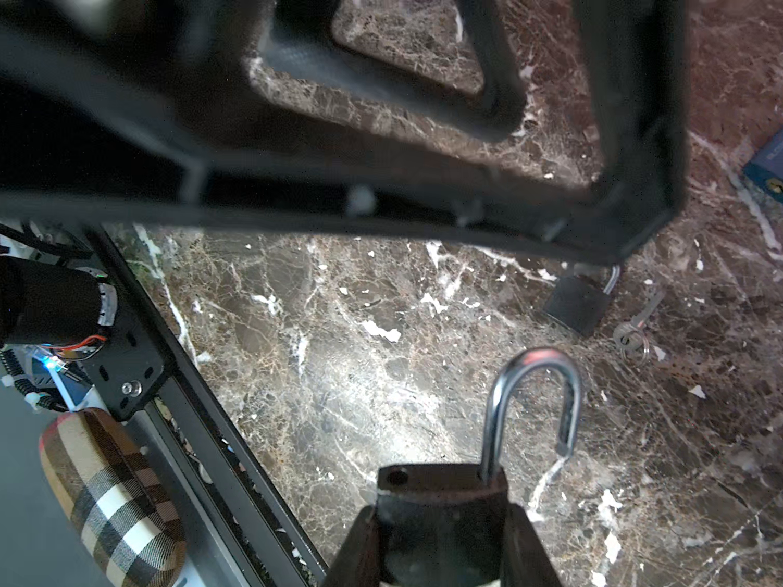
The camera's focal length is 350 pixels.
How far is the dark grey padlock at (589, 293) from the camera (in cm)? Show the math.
Physical span ≈ 3.1 cm
Edge pixels: (562, 277), (608, 305)
Span in the image = √((608 − 562)² + (305 − 277)²) = 54 px
Depth = focal length × physical span ÷ span in the image = 350 × 3.1 ÷ 54 = 20.1 cm
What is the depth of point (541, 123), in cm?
24.1
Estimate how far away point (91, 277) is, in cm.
30.3
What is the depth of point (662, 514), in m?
0.20
